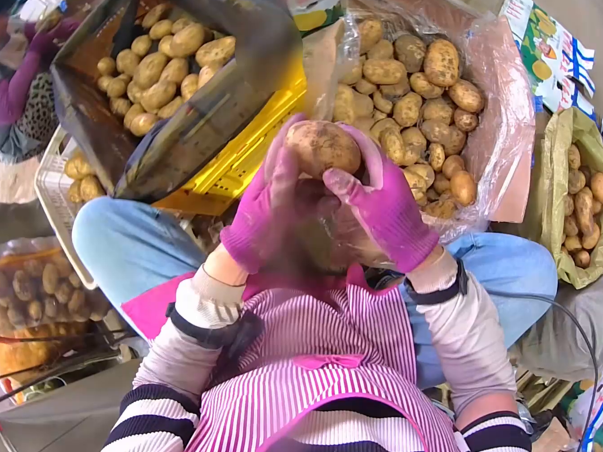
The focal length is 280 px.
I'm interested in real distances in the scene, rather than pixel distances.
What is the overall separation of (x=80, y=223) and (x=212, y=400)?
0.303 metres

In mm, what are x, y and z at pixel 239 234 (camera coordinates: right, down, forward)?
(-61, 8, 268)

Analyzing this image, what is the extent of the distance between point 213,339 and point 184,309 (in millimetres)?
53

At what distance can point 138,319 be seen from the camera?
1.118ft

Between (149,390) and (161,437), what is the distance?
94mm

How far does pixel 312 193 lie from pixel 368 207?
8.0 centimetres

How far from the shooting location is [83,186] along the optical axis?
2.221 ft

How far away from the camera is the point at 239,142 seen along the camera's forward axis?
0.550m

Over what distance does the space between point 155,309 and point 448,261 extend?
39.0 cm

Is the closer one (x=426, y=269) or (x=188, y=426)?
(x=188, y=426)

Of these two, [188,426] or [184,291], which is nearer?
[188,426]

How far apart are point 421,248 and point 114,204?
0.400 meters

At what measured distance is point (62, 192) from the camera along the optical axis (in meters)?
0.707

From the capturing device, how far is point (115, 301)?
12.75 inches

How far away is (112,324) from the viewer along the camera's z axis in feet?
2.840

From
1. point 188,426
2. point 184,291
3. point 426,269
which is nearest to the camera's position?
point 188,426

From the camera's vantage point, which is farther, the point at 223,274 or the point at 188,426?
the point at 223,274

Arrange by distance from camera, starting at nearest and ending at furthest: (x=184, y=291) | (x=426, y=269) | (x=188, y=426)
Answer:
(x=188, y=426)
(x=426, y=269)
(x=184, y=291)

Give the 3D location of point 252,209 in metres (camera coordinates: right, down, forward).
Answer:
(-0.047, -0.016, 0.265)

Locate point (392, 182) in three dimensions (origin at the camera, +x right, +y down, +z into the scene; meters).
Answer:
(0.089, -0.043, 0.257)

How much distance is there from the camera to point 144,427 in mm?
170

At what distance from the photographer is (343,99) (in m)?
0.579

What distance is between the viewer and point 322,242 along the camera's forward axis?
2.577 ft
